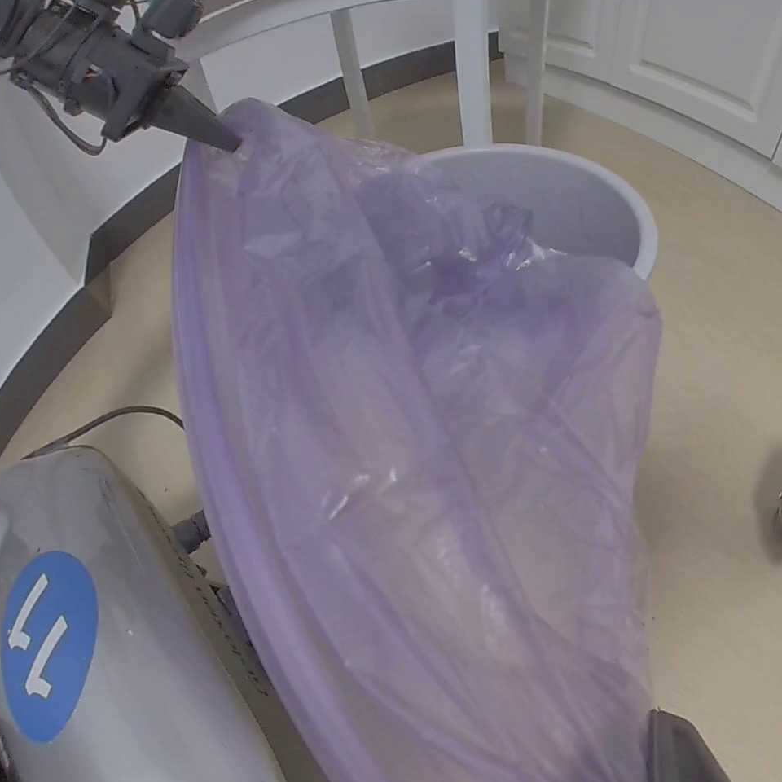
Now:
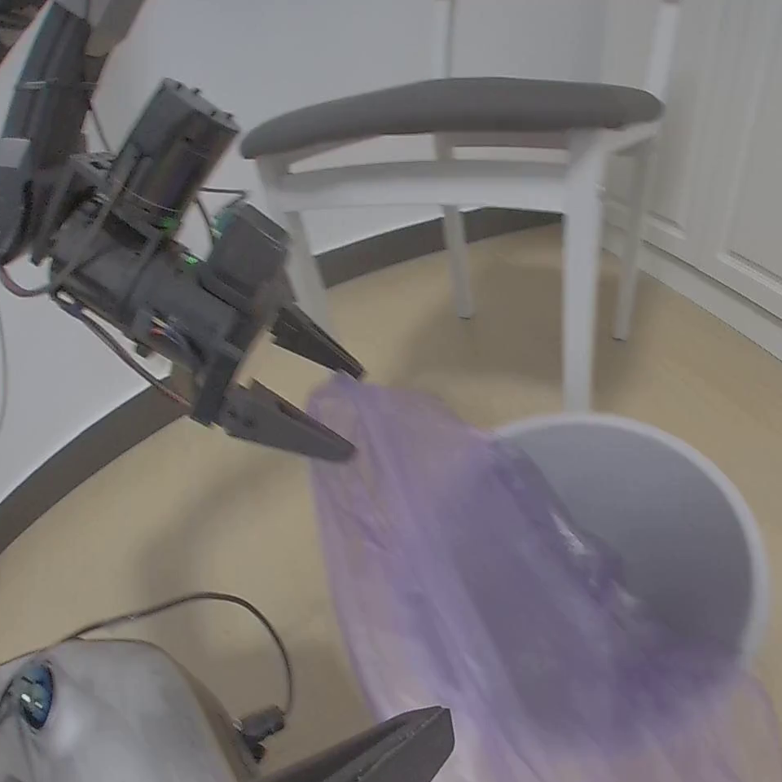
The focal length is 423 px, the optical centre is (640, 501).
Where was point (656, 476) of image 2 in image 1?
[552, 195]
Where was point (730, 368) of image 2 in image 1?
[650, 172]
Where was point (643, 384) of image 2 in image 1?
hidden
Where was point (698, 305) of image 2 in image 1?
[616, 122]
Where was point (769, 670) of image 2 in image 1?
[701, 423]
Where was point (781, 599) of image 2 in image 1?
[710, 361]
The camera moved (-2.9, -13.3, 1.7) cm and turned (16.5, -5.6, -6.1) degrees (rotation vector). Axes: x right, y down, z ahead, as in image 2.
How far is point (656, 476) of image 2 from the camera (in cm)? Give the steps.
Same point in image 1: (552, 195)
Lens distortion: too large to triangulate
Estimated depth ≈ 32.8 cm
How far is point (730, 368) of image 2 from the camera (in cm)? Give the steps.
Same point in image 1: (650, 172)
Lens distortion: too large to triangulate
Estimated depth ≈ 79.0 cm
